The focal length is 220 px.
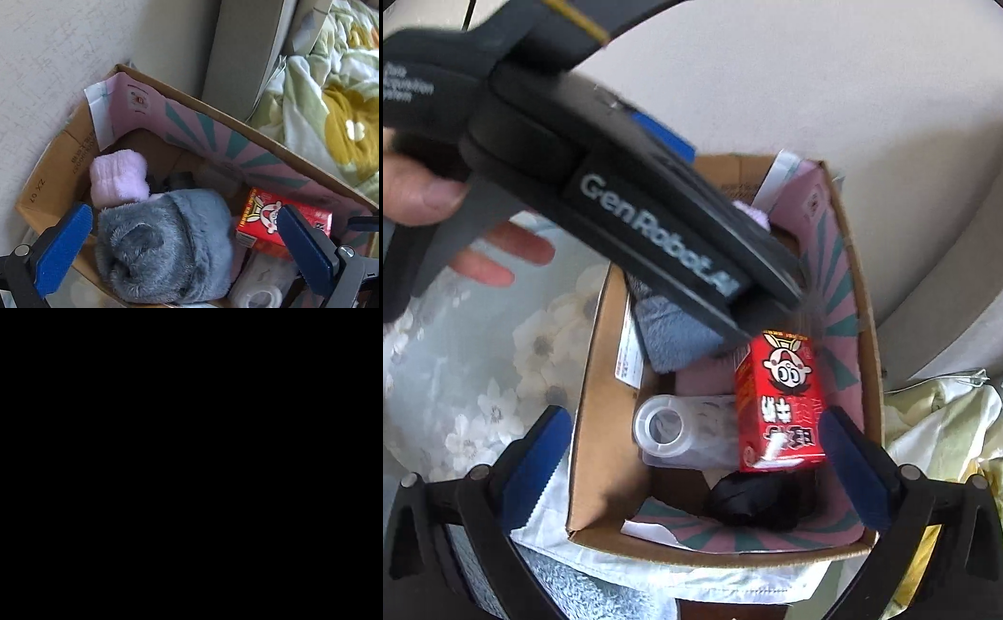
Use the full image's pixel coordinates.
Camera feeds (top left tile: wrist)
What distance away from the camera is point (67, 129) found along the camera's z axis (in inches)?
7.63

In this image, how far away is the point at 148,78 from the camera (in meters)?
0.190

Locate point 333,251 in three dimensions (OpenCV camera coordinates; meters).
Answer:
(0.057, 0.039, 0.068)

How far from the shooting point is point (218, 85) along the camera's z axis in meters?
0.443

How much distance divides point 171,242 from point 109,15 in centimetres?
20.7

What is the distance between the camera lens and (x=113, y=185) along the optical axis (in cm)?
19.9

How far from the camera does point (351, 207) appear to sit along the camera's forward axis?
0.542ft

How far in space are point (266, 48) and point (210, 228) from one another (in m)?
0.299

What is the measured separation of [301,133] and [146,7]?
390 millimetres

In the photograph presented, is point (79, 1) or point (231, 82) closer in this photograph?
point (79, 1)

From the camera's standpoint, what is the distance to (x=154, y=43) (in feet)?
0.872

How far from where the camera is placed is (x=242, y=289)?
20.0 centimetres

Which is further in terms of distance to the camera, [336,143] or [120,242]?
[336,143]

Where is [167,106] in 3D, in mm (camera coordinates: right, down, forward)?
(-21, -46, 207)

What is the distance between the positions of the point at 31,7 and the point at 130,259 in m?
0.188

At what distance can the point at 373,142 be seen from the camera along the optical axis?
46.9 cm

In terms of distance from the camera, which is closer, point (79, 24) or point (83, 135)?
point (79, 24)

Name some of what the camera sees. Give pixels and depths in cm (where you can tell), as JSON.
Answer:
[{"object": "red carton", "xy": [260, 220], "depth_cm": 17.9}, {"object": "grey headboard", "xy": [250, 13], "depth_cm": 28.3}, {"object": "floral quilt", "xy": [360, 109], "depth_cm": 52.5}, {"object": "clear plastic cup", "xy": [256, 291]}, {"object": "cardboard box", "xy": [53, 181], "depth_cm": 19.7}]
